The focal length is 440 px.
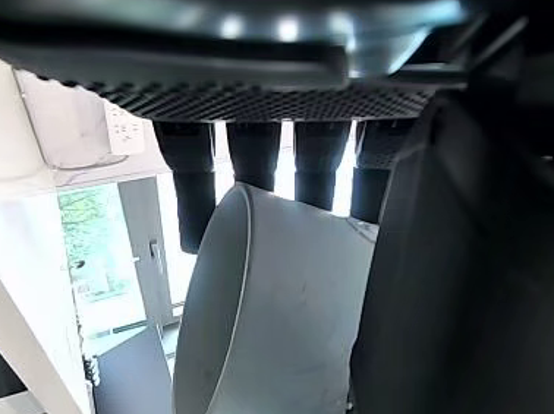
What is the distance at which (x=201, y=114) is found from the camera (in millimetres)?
84

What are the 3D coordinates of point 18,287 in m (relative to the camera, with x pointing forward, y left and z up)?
(0.450, 0.272, -0.084)

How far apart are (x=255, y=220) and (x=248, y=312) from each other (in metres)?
0.023

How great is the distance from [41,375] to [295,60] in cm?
59.0

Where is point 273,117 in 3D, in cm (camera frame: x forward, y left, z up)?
(8.3, 0.1, 1.7)

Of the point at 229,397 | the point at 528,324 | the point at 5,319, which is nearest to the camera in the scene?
the point at 528,324

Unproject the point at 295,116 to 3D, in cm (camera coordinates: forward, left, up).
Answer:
(8.1, -0.3, 1.7)

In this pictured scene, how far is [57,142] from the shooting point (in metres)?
0.963

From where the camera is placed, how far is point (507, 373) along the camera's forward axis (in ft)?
0.160

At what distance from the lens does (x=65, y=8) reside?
0.050 metres

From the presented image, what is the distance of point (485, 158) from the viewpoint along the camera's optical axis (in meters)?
0.047

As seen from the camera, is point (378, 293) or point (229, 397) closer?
point (378, 293)

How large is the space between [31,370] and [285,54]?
1.890ft

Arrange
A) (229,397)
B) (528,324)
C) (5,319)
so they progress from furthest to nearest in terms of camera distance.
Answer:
(5,319) > (229,397) > (528,324)

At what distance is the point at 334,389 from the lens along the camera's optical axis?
97 mm

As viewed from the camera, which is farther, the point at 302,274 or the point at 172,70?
the point at 302,274

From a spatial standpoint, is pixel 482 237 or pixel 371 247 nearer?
pixel 482 237

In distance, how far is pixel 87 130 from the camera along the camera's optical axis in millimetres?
970

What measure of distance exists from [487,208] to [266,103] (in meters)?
0.039

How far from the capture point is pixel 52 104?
2.953 feet

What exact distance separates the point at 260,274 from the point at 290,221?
1.8 centimetres

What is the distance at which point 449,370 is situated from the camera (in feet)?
0.174

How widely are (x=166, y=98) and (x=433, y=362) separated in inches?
2.17
